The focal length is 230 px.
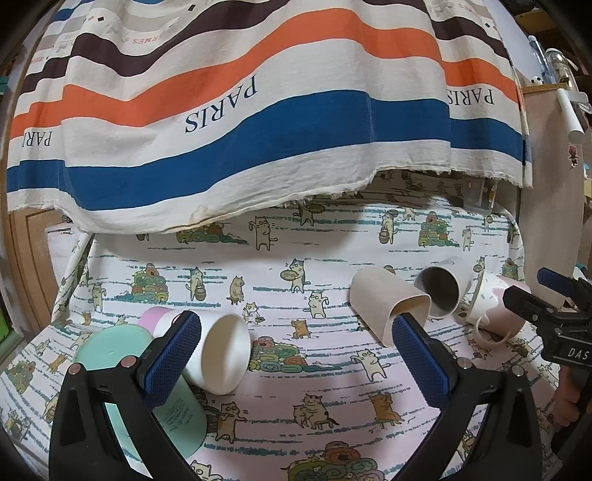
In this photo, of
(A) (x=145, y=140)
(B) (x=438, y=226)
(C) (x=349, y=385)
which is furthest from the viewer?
(B) (x=438, y=226)

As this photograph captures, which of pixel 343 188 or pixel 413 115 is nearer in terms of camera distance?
pixel 343 188

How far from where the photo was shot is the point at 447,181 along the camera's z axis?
0.491 m

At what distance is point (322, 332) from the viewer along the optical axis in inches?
10.95

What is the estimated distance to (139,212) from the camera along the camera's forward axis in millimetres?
240

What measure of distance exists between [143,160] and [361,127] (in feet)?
0.944

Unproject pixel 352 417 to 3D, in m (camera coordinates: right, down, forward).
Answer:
(0.050, 0.147, 0.152)

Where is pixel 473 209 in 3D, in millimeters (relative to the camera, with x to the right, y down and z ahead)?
(378, -79, 369)

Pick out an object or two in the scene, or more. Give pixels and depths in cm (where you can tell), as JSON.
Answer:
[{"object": "mint cup", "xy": [111, 347], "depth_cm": 10.7}, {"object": "grey cup", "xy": [442, 292], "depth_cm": 33.2}, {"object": "beige square cup", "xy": [389, 303], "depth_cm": 23.2}, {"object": "cat-print cloth", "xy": [296, 389], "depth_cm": 18.9}, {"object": "pink-and-white mug", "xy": [495, 307]}]

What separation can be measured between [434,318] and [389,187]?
30.0 cm

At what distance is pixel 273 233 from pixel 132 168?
9.14 inches

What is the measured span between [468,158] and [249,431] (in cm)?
54.0

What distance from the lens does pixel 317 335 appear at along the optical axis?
0.273 metres

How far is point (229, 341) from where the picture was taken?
8.02 inches

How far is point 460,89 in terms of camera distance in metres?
0.289

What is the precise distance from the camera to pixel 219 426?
139mm

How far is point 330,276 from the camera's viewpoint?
1.156 ft

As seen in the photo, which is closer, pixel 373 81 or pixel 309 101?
pixel 309 101
